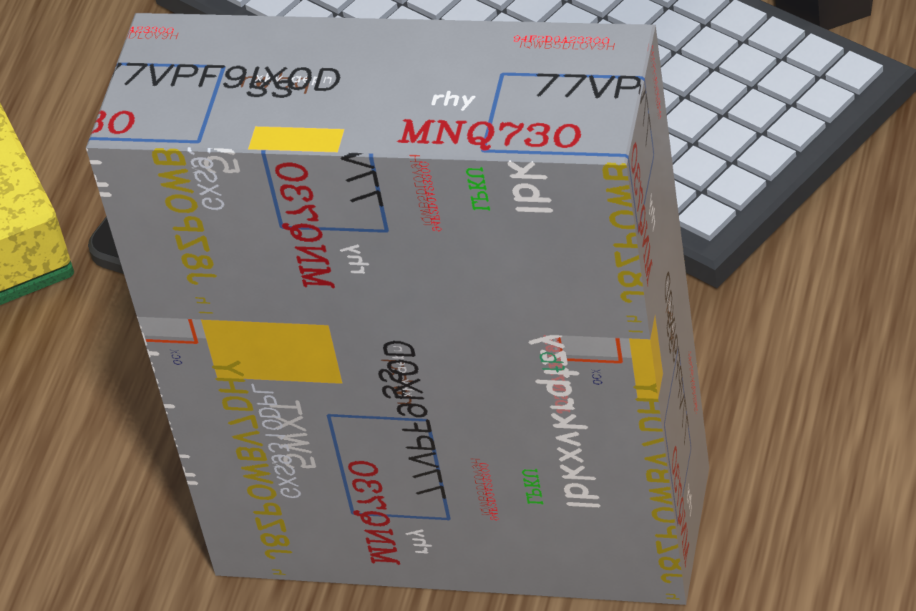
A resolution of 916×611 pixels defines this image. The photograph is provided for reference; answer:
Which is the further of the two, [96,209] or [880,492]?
[96,209]

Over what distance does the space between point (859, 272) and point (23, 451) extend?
1.053 feet

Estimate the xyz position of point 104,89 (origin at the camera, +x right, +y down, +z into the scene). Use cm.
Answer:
(-14.7, -9.0, 134.2)

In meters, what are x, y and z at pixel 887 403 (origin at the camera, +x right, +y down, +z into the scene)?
(0.155, 0.036, 1.167)

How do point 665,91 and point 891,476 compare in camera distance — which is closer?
point 891,476

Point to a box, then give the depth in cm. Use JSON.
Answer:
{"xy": [413, 297], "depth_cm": 102.4}

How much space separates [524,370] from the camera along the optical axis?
1.040 m

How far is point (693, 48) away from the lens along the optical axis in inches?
50.62

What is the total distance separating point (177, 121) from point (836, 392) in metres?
0.297

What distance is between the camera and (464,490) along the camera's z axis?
109.1 centimetres

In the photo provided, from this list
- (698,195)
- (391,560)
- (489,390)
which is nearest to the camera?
(489,390)

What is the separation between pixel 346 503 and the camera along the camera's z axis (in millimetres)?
1109

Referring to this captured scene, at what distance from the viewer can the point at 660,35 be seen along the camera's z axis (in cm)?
129.3

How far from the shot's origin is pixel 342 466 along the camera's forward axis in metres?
1.094

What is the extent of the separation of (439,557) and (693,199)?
0.195 meters

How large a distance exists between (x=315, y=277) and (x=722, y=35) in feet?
1.047

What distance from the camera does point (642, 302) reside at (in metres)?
1.006

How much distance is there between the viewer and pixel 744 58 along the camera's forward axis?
127.8 centimetres
